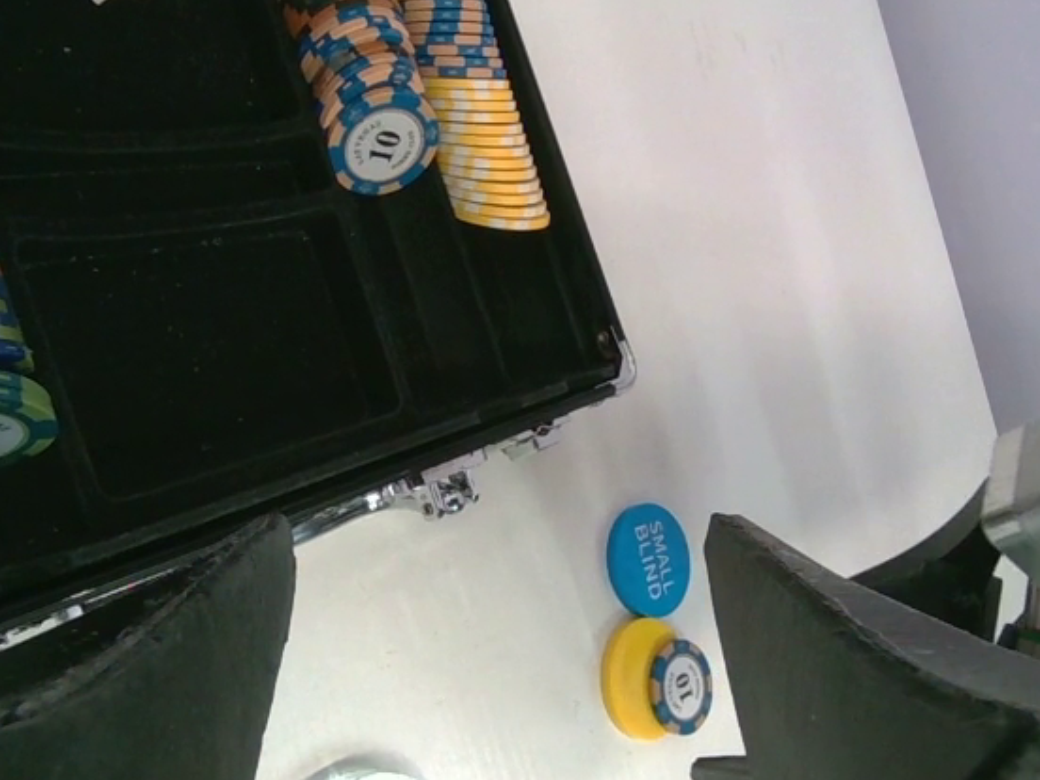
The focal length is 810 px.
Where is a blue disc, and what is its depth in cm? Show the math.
Pixel: (647, 560)
Endpoints: (649, 503), (649, 615)
Size in pixels = 615 - 503 = 112 px
Physical size: about 4.8 cm
Depth = focal length * physical size / size in pixels = 810 * 4.8 / 112 = 34.7 cm
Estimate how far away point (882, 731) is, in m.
0.081
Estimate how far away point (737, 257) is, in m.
0.456
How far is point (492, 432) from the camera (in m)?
0.263
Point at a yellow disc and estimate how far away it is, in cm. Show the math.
Pixel: (641, 639)
Endpoints: (631, 735), (640, 618)
Size in pixels = sqrt((640 - 631)^2 + (735 - 618)^2) = 117 px
Physical size: about 4.7 cm
Depth = focal length * physical size / size in pixels = 810 * 4.7 / 117 = 32.5 cm
